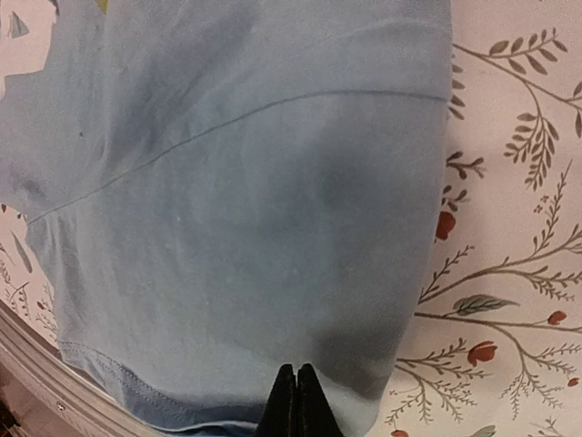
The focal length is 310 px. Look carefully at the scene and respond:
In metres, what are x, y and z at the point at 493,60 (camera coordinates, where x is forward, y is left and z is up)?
(0.066, -0.056, 0.043)

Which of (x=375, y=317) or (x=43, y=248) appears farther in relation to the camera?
(x=43, y=248)

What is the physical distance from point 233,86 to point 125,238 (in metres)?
0.07

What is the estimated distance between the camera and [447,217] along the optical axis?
0.269 ft

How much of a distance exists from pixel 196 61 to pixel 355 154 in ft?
0.18

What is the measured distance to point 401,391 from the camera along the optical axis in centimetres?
10.3

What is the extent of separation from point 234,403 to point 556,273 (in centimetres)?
14.3

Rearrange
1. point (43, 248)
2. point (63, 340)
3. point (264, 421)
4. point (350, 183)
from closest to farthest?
point (264, 421) < point (350, 183) < point (43, 248) < point (63, 340)

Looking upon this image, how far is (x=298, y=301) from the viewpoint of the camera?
0.10 metres

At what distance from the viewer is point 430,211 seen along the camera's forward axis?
8.2 cm

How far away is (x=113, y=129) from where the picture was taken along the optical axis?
0.10m

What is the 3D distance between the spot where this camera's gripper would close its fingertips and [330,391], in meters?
0.03

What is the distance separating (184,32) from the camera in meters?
0.08

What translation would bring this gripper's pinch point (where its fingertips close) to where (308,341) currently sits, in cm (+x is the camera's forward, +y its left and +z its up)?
(1.0, -0.4, 0.8)

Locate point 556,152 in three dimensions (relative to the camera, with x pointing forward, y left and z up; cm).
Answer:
(6.8, -7.9, 1.9)

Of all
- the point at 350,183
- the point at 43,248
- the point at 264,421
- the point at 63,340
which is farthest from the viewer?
the point at 63,340

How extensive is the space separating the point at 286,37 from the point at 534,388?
0.529 ft

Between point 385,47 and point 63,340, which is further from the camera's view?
point 63,340

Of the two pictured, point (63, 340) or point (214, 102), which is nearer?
point (214, 102)

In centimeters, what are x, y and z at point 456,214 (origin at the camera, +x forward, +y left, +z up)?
(8.1, -4.7, 0.1)

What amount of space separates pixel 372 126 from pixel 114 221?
0.336 ft

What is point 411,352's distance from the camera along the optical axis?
0.10 m

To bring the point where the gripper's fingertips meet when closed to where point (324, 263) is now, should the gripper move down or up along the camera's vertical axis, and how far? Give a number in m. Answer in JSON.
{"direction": "up", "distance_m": 0.038}

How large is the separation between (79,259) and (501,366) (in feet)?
0.62

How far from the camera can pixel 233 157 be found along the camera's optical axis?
0.09 meters

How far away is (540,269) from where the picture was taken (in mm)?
78

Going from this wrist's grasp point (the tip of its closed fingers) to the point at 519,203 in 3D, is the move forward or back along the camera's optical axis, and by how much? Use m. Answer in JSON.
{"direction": "back", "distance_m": 0.018}
